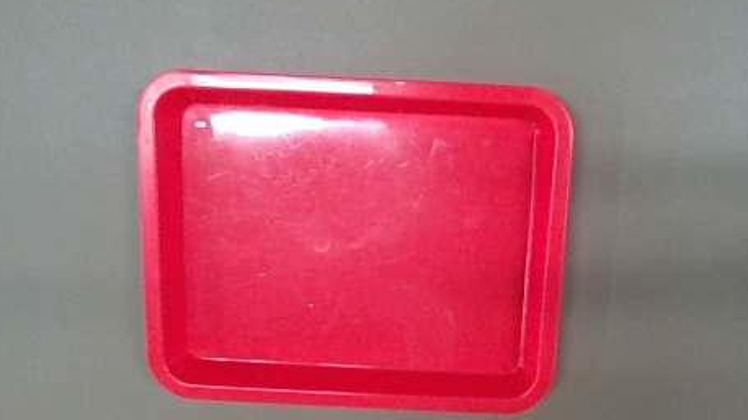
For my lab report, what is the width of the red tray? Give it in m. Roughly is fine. Around 0.33 m, I'd say.
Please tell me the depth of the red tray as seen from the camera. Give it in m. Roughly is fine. Around 0.53 m.
